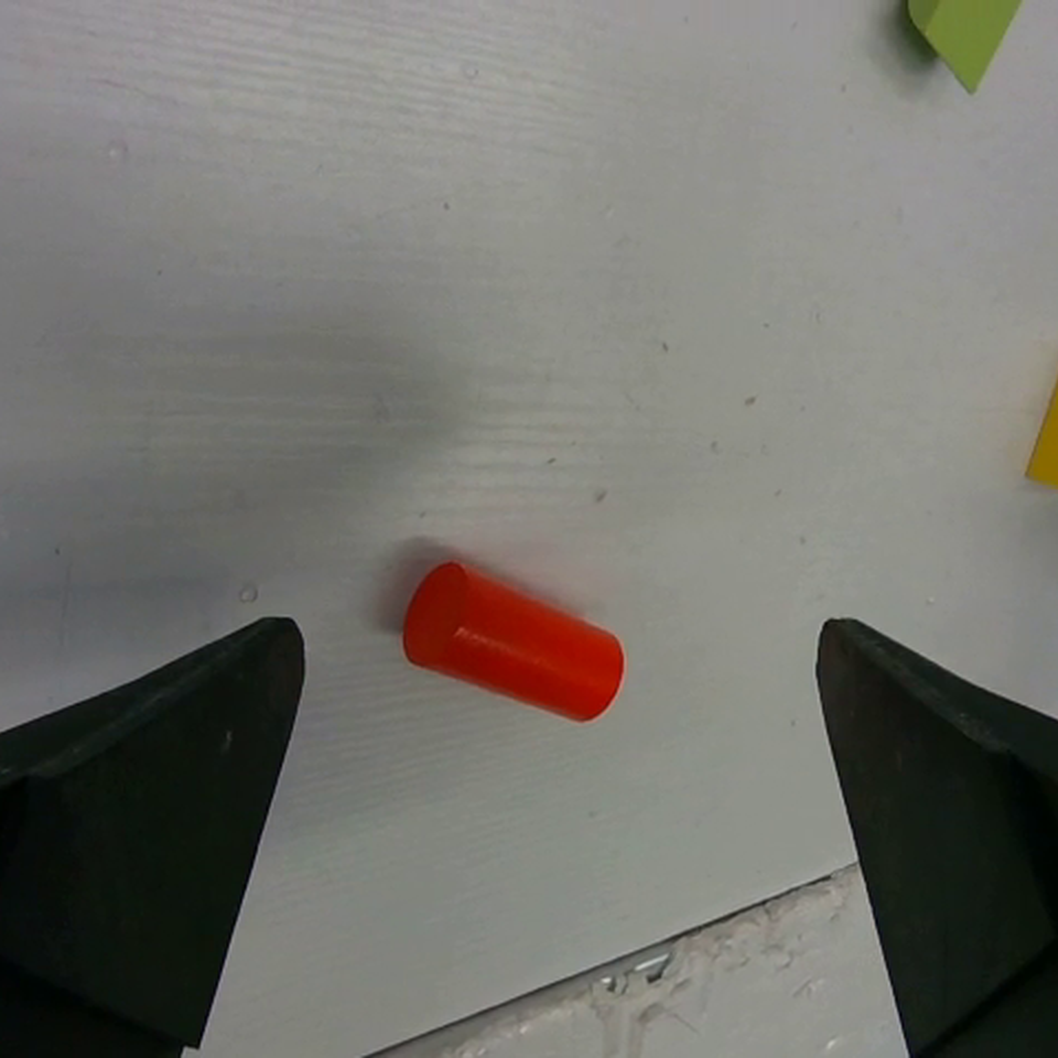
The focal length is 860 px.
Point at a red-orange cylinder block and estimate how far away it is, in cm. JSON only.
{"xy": [474, 629], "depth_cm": 18.5}
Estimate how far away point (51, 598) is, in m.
0.158
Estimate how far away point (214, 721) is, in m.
0.116
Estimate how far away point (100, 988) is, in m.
0.089
